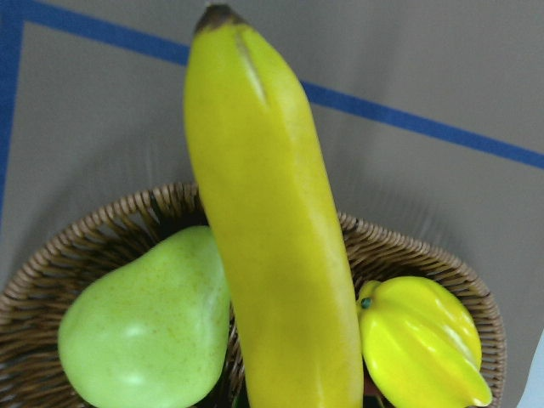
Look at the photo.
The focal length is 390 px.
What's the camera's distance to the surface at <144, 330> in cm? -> 16.1
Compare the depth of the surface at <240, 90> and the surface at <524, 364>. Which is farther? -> surface at <524, 364>
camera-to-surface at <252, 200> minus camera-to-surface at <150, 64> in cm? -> -9.3
